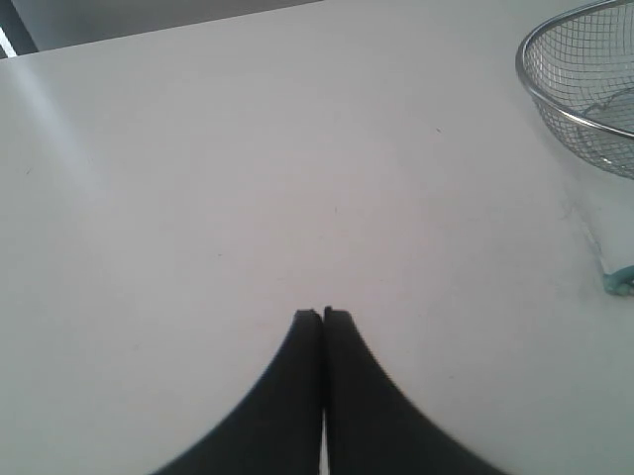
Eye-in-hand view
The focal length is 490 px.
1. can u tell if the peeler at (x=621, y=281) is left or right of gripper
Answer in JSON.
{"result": "right"}
